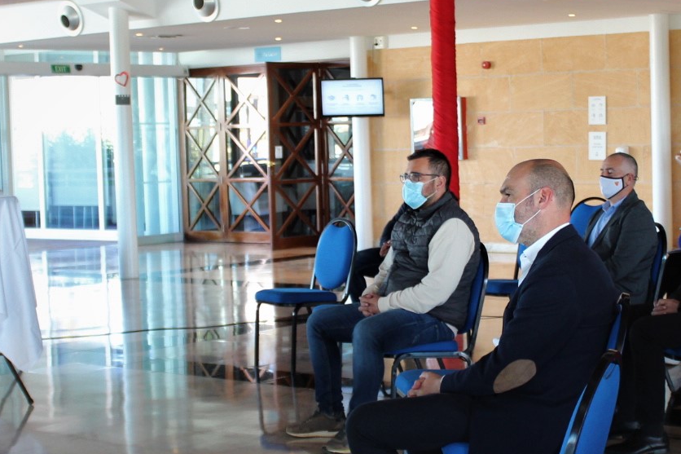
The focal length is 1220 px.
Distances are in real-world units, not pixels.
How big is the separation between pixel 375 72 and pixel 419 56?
28.0 inches

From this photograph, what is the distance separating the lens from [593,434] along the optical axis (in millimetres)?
2524

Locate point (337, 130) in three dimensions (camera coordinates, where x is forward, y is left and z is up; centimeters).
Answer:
(1693, 3, 132)

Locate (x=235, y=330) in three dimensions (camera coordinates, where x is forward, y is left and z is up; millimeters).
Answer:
(8834, 755, -747)

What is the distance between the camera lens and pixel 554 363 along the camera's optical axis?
2945 mm

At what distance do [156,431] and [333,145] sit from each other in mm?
11515

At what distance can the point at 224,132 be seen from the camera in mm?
17273

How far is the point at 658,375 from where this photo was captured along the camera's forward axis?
483 centimetres

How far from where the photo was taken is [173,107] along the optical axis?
58.8ft

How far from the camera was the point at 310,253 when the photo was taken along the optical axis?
1560cm

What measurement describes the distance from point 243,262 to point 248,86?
3788 mm

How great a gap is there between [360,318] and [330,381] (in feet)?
1.15

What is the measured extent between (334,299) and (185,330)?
268cm

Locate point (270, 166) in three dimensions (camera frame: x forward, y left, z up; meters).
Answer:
(16.47, 0.92, 0.80)

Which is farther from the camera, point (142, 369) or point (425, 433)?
point (142, 369)

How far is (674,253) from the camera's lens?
569 cm

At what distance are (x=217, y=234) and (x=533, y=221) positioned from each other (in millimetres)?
14476

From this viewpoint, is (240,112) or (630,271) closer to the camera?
(630,271)

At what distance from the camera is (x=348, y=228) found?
21.5ft

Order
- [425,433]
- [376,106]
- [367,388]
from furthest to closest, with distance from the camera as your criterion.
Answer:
[376,106] > [367,388] > [425,433]

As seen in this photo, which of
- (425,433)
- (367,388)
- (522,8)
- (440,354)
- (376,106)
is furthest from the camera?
(376,106)

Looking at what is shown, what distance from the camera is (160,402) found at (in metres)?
6.34

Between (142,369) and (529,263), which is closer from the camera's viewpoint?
(529,263)
